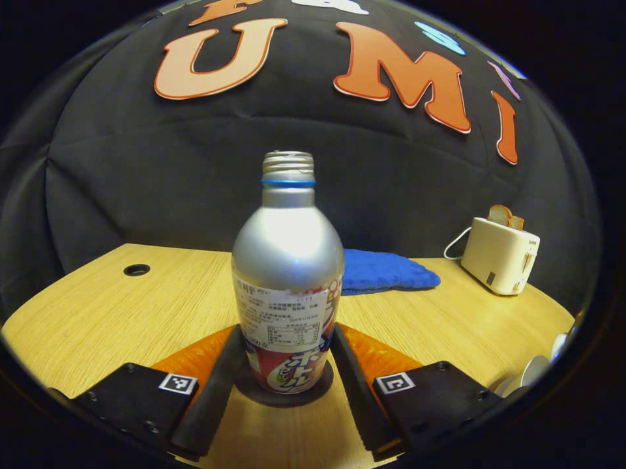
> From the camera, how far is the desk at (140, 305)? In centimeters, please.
17.3 centimeters.
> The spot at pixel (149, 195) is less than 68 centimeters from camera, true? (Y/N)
Y.
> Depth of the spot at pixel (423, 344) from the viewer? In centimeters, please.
18.2 centimeters.
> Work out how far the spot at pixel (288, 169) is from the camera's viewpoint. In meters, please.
0.084 meters.
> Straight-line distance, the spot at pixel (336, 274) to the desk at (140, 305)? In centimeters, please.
24.2 centimeters.
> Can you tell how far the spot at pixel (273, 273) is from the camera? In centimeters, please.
8.1 centimeters.
